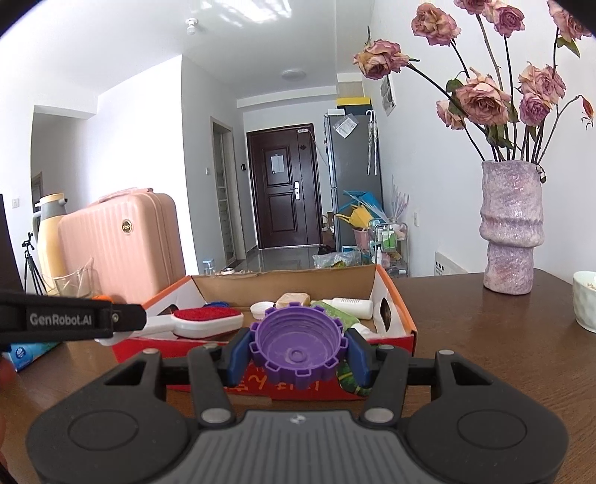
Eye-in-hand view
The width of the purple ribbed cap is 4.3 centimetres.
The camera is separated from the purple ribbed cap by 13.4 centimetres.
